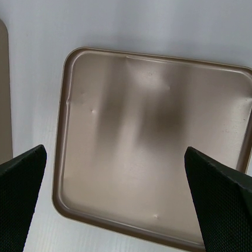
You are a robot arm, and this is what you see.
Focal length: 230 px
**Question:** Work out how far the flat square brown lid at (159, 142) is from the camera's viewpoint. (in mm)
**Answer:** 229 mm

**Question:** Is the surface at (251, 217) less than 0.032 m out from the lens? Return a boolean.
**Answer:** false

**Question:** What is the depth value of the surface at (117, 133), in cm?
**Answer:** 23.6 cm

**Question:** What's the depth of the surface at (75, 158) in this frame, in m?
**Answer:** 0.250 m

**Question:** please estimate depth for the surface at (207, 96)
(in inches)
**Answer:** 8.4 in

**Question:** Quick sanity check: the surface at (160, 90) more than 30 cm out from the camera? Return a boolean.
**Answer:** false

